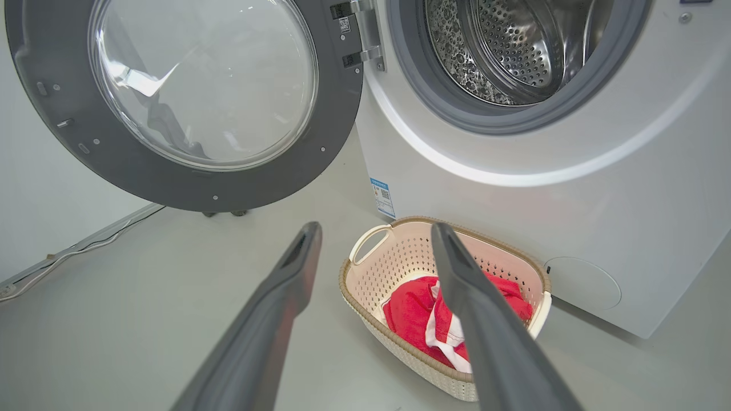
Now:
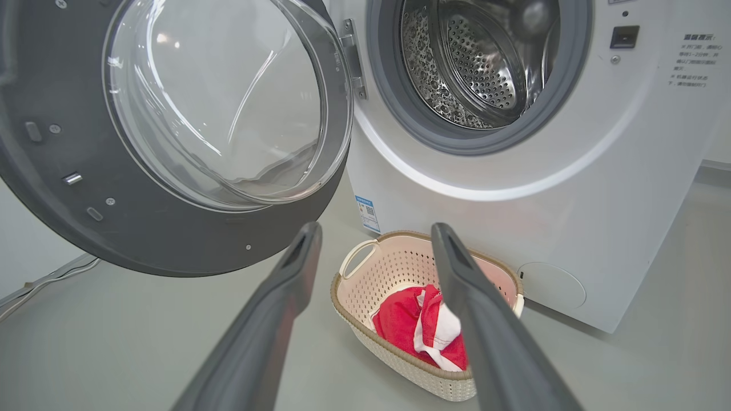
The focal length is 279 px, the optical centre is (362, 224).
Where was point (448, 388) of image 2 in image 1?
[460, 388]
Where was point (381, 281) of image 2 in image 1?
[393, 268]
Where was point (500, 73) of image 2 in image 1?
[535, 46]
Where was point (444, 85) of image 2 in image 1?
[471, 60]
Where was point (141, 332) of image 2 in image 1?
[154, 309]
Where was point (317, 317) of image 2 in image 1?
[327, 303]
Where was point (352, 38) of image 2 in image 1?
[370, 1]
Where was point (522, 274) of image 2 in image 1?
[549, 269]
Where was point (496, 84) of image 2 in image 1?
[529, 59]
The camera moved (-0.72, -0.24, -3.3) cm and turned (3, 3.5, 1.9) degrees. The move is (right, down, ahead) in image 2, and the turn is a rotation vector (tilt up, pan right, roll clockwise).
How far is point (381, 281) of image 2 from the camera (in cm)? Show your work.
Same point in image 1: (393, 268)
Lens distortion: small
Without the rotation = (393, 268) rotated by (-3, -3.5, -1.9) degrees = (378, 282)
Disparity in x = 378 - 381 = -3 px, too small to triangulate
Depth ~ 60.2 cm
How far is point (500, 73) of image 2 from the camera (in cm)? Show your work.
Same point in image 1: (535, 46)
Lens distortion: small
Without the rotation = (535, 46) rotated by (-3, -3.5, -1.9) degrees = (502, 66)
Disparity in y = 66 - 73 = -7 px, too small to triangulate
Depth ~ 66.4 cm
